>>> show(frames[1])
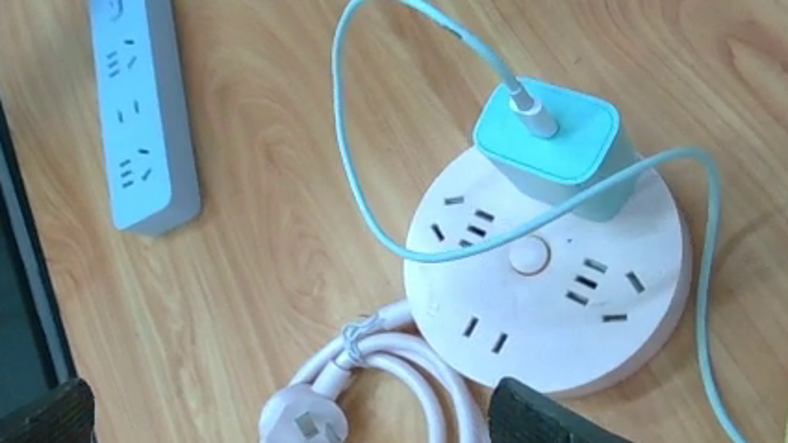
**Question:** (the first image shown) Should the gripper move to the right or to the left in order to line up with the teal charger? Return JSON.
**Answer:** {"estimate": "right"}

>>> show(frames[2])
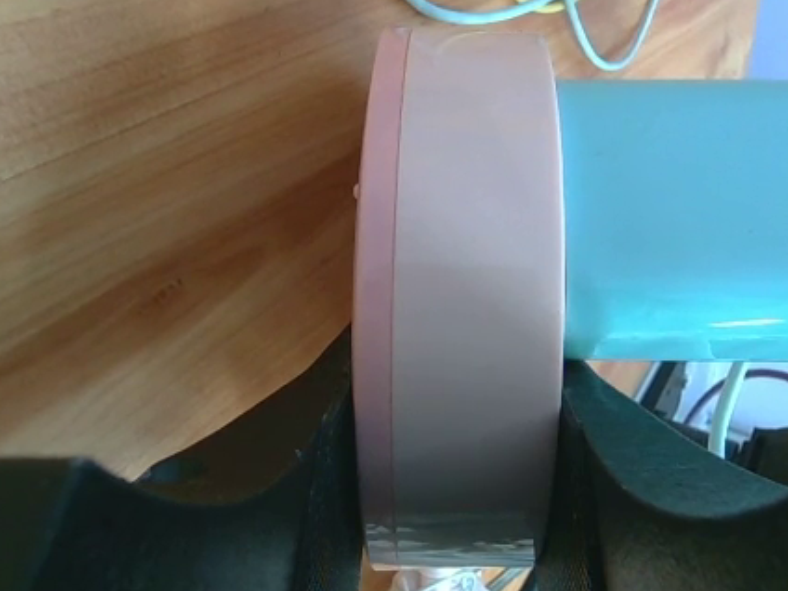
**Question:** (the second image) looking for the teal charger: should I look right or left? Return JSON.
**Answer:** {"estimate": "right"}

